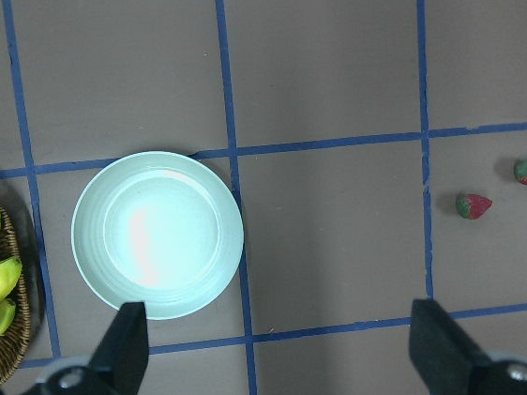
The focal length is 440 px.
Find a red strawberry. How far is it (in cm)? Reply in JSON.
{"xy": [471, 205], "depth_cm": 52.6}
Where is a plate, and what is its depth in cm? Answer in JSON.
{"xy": [157, 232], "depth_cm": 52.3}
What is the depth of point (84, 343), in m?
0.539
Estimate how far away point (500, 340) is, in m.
0.582
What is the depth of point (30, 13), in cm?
48.6
